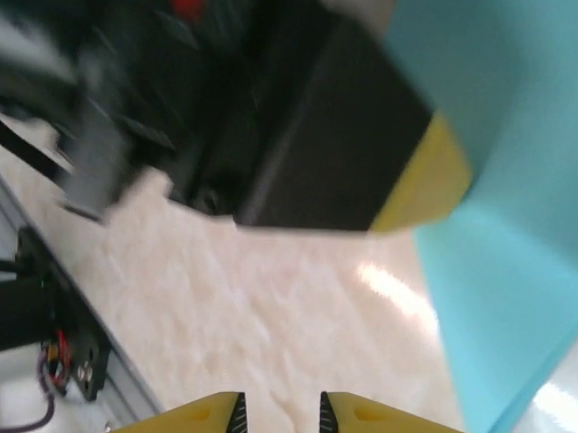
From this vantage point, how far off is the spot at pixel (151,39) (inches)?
3.2 inches

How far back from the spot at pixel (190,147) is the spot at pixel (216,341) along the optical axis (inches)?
5.2 inches

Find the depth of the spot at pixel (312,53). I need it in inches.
4.2 inches

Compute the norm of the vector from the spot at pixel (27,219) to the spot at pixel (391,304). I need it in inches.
16.8 inches

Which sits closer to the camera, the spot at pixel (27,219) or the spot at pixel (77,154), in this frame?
the spot at pixel (77,154)

